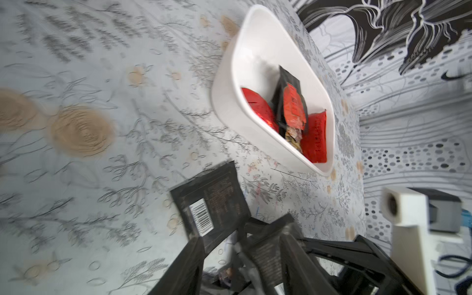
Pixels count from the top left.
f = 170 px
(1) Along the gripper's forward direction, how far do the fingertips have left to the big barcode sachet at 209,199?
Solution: 8.6 centimeters
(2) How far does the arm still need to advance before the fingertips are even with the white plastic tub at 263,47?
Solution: 24.6 centimeters
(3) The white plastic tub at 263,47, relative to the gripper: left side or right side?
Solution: right
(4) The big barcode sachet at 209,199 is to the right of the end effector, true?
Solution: no
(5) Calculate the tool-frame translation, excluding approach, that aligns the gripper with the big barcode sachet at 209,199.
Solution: 3.5 centimeters left, then 4.9 centimeters down
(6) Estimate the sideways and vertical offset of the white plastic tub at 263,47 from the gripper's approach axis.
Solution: 4.0 centimeters right, then 10.3 centimeters up
